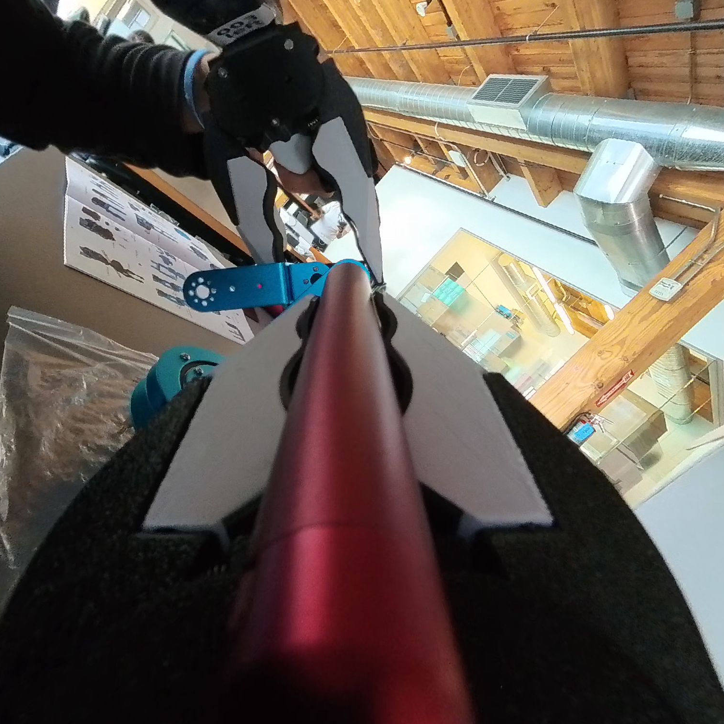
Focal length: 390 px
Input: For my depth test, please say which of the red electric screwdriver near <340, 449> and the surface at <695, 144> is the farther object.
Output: That would be the surface at <695, 144>.
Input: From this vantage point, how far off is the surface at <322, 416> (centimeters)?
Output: It's 6.7 centimeters away.
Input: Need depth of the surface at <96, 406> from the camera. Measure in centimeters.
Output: About 28.7 centimeters.
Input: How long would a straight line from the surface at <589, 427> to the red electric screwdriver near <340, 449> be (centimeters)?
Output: I get 283.4 centimeters.
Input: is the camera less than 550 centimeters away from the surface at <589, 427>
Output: Yes.
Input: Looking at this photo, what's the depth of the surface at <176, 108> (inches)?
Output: Maybe 11.1 inches.
